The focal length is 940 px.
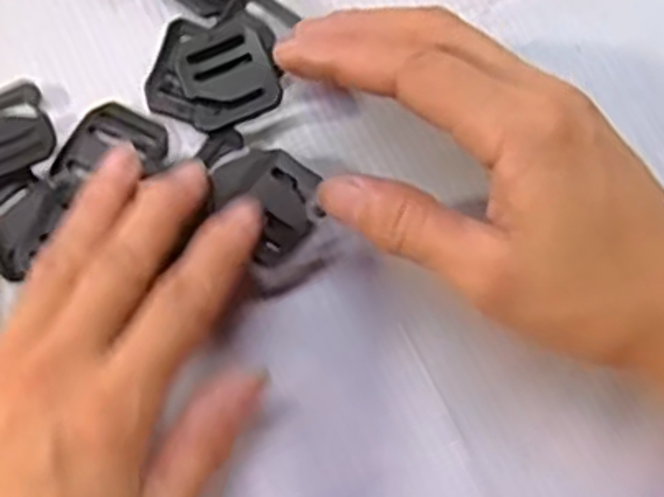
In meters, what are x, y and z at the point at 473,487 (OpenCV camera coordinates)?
(0.041, 0.071, 0.281)

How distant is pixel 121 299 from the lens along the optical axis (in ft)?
0.840

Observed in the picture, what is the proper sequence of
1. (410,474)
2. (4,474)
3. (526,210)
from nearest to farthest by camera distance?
(4,474) → (526,210) → (410,474)

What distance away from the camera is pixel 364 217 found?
0.277 meters

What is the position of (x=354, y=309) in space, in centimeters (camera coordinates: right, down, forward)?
(0.7, 1.9, 29.9)

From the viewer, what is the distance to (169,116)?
1.026 ft

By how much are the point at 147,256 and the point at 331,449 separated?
0.080 meters

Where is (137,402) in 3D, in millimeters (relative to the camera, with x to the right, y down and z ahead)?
(-50, 40, 239)

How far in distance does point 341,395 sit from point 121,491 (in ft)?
0.264

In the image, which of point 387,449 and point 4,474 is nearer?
point 4,474

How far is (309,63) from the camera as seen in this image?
11.03 inches

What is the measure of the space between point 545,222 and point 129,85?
149 millimetres

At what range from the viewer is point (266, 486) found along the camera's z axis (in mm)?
278

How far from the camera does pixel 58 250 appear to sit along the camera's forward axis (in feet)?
0.876

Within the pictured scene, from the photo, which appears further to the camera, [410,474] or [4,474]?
[410,474]

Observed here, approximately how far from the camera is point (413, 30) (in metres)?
0.284

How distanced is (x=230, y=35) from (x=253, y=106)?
0.027 metres

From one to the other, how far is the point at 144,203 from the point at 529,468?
0.139 m

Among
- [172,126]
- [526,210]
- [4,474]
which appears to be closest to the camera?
[4,474]

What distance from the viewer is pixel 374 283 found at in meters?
0.303

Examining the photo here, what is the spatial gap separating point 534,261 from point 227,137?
112 millimetres

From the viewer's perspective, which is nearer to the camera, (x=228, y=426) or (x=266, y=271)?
(x=228, y=426)

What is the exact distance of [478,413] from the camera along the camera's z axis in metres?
0.290
